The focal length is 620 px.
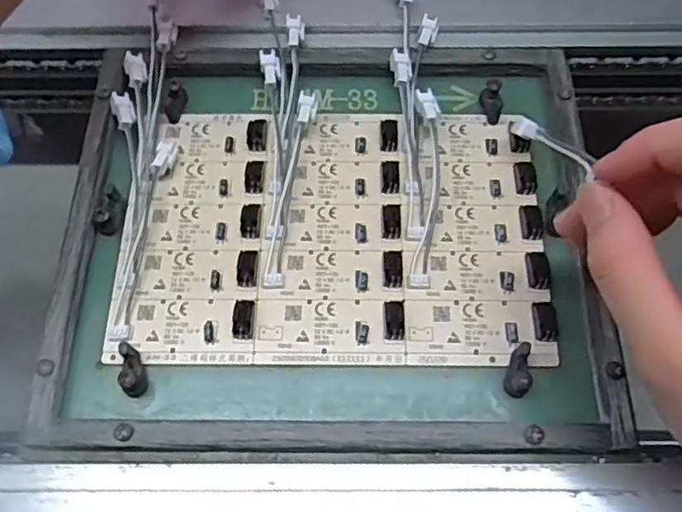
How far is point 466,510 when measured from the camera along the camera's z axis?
23.1 centimetres

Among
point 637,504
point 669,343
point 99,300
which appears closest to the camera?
point 669,343

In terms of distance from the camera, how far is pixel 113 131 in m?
0.304

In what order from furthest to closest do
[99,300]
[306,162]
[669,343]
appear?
[306,162] > [99,300] > [669,343]

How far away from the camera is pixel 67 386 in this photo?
25.8 centimetres

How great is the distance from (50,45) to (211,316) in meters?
0.181

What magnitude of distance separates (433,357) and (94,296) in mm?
152

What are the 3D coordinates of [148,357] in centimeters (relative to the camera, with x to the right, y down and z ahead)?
(-8.3, 4.4, 26.5)

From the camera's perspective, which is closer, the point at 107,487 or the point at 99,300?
the point at 107,487

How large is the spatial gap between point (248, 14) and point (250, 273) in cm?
15.2

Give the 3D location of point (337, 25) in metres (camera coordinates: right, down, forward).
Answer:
(-0.002, -0.124, 0.330)

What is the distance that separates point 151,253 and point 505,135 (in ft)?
0.596

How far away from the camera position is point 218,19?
1.100 feet

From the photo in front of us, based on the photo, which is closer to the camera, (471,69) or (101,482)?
(101,482)

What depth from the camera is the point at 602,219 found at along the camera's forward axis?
199 millimetres

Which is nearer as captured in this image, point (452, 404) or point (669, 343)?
point (669, 343)

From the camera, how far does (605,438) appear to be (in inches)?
9.46

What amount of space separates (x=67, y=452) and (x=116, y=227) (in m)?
0.101

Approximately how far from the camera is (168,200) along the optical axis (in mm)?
297

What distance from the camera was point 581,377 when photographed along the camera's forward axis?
0.847 ft

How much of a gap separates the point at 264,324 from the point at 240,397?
1.28 inches

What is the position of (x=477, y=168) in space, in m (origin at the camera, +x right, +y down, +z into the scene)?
(0.067, -0.043, 0.302)

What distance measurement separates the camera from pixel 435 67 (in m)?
0.320
